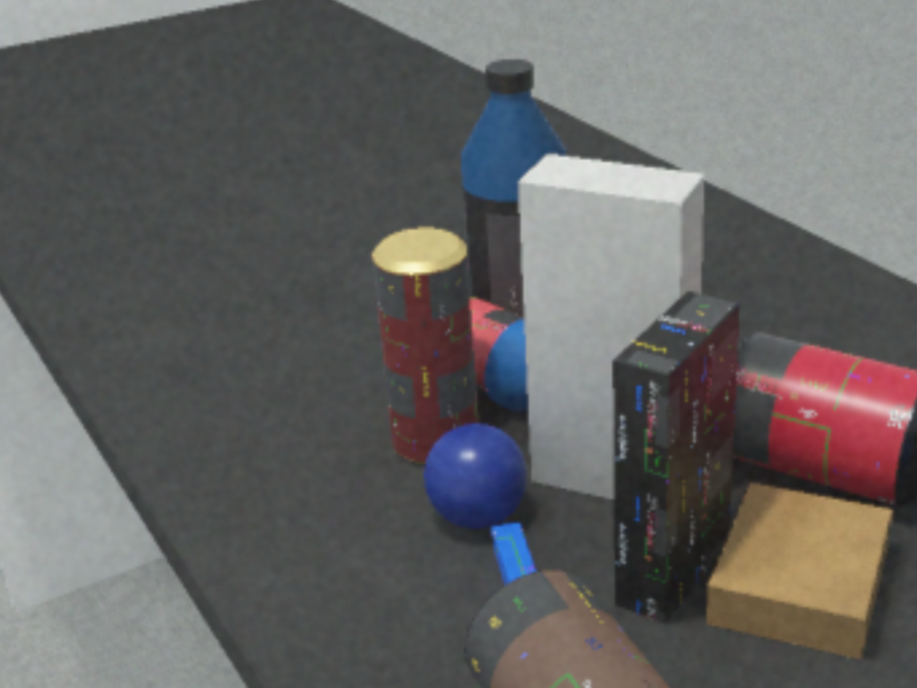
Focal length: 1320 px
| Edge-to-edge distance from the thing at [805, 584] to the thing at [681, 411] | 0.5 centimetres |
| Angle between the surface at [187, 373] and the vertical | 90° |
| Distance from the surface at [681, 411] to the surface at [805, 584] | 11.1 centimetres |
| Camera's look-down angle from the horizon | 30° |
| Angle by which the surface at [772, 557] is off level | 0° |
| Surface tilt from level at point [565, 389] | 90° |
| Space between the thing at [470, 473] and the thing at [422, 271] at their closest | 2.5 centimetres |
